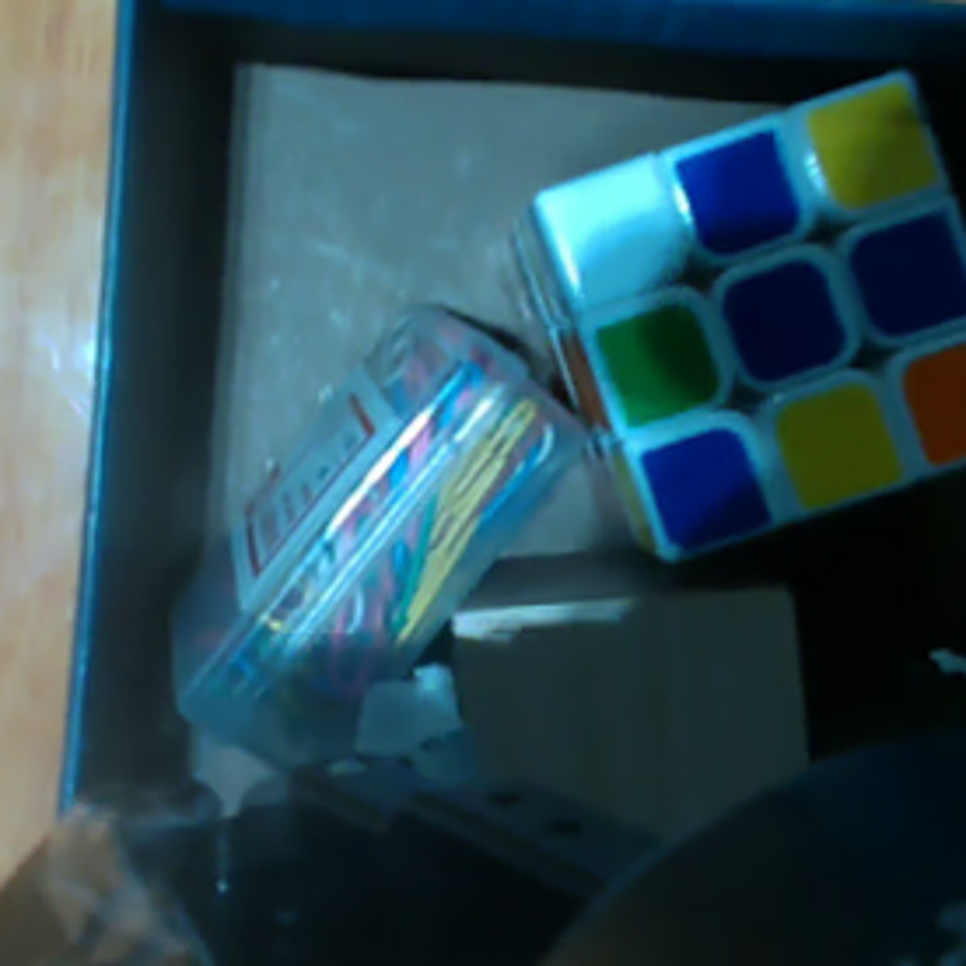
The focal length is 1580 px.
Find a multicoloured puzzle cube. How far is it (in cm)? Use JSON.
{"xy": [750, 267], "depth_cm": 21.9}
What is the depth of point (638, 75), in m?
0.26
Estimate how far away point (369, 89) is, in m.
0.28
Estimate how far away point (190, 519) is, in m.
0.27
